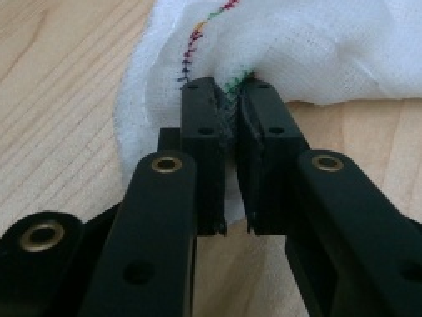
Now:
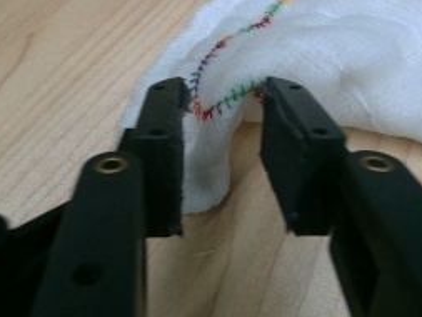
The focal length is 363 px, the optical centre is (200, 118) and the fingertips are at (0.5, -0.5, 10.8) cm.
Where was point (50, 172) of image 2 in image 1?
[67, 162]
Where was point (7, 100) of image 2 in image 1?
[20, 82]
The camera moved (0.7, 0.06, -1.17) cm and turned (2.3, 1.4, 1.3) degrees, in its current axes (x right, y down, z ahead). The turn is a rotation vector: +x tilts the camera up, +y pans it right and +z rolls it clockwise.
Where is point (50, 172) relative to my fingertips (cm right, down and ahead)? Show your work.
Same point in image 1: (67, 162)
Lens distortion: small
Corrected for the turn = (67, 162) rotated by (-2.3, -1.4, -1.3) degrees = (57, 181)
Shift in y = 181 - 172 = 9 px, too small to triangulate
Estimated depth ≈ 12.1 cm
Right of the camera = (x - centre x) · depth / focal length = (50 - 200) · 12.1 / 363 = -5.0 cm
Down from the camera = (y - centre y) · depth / focal length = (172 - 118) · 12.1 / 363 = 1.8 cm
Offset = (right, down, depth) - fingertips = (-5.0, 1.8, 12.1) - (0.5, -0.5, 10.8) = (-5.5, 2.3, 1.3) cm
Would closing now pinch that exact spot? no
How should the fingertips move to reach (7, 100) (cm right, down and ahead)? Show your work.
Same point in image 1: (20, 82)
Lens distortion: small
Corrected for the turn = (20, 82) rotated by (-2.3, -1.4, -1.3) degrees = (9, 101)
Shift in x = 9 - 7 = 2 px, too small to triangulate
Estimated depth ≈ 13.4 cm
Right of the camera = (x - centre x) · depth / focal length = (7 - 200) · 13.4 / 363 = -7.1 cm
Down from the camera = (y - centre y) · depth / focal length = (100 - 118) · 13.4 / 363 = -0.7 cm
Offset = (right, down, depth) - fingertips = (-7.1, -0.7, 13.4) - (0.5, -0.5, 10.8) = (-7.6, -0.2, 2.6) cm
Would closing now pinch that exact spot? no
